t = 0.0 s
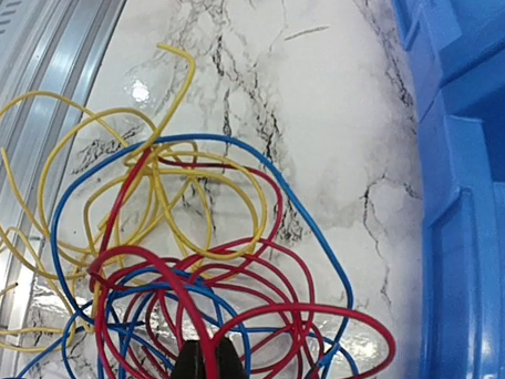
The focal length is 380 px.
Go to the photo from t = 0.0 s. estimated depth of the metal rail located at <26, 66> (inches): 8.6
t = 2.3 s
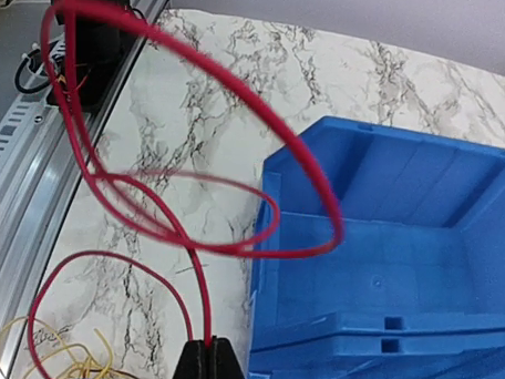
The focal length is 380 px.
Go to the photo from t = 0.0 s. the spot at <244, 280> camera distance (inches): 6.3
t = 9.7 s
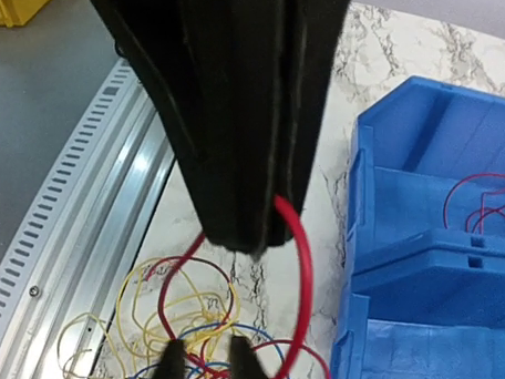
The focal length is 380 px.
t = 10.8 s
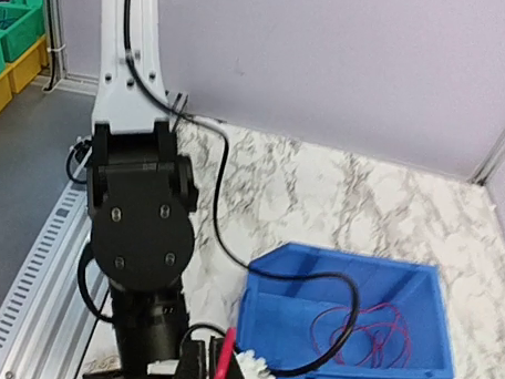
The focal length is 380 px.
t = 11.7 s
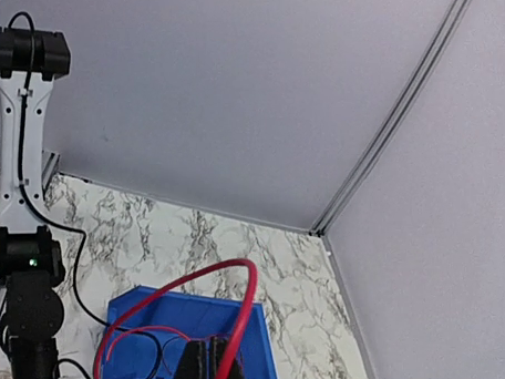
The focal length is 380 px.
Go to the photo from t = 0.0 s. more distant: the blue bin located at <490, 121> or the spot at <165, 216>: spot at <165, 216>
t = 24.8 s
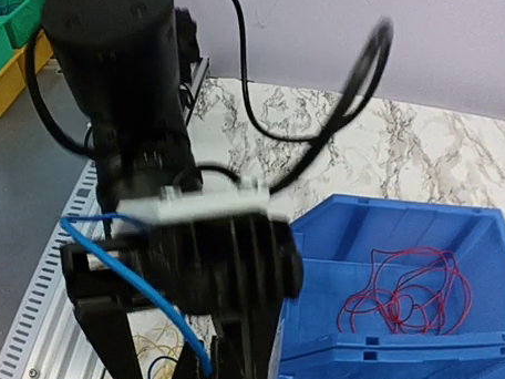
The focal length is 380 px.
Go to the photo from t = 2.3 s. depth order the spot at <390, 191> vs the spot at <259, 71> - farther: spot at <259, 71>
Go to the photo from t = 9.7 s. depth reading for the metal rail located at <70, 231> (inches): 12.9
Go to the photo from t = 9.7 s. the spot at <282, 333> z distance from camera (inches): 11.3
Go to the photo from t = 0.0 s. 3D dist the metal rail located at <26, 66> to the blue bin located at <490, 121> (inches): 10.5
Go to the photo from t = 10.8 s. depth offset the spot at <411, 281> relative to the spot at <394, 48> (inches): -7.7
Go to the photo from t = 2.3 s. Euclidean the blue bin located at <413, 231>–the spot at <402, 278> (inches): 2.1
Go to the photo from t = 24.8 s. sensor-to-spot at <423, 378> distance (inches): 12.5
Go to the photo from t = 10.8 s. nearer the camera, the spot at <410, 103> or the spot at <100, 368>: spot at <100, 368>
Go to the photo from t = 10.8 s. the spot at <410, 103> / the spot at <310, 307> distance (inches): 18.8
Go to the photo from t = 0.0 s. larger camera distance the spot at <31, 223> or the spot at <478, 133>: spot at <31, 223>
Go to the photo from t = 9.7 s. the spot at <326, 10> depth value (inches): 2.2
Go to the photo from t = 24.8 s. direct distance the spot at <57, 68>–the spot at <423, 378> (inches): 32.0
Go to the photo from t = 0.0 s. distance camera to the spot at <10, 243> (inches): 6.5
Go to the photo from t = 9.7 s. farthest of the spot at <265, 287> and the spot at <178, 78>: spot at <265, 287>
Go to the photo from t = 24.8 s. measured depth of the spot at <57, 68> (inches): 27.4
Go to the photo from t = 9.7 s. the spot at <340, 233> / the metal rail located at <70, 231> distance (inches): 9.8
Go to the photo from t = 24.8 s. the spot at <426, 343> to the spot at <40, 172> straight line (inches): 21.4
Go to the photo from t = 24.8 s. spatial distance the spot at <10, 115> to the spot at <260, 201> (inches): 26.9
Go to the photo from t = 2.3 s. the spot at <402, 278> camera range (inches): 12.8
